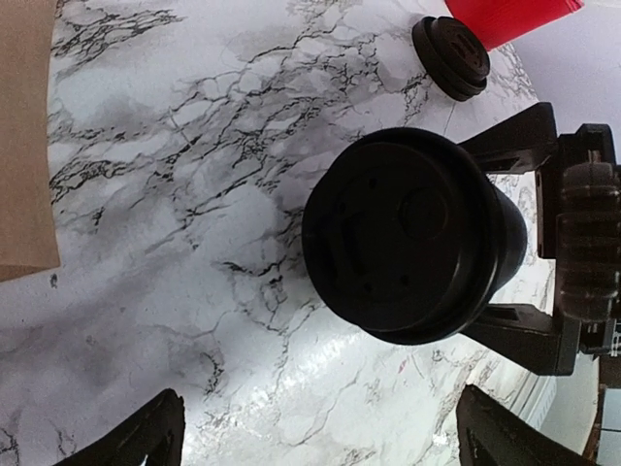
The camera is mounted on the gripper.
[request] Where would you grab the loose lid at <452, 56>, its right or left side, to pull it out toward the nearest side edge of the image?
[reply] Right.
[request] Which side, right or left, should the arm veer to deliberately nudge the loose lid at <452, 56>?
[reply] Right.
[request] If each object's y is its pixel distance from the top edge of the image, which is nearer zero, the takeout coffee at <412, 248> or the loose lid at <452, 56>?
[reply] The loose lid.
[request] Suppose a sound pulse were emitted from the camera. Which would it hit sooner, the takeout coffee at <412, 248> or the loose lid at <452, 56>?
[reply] The takeout coffee.
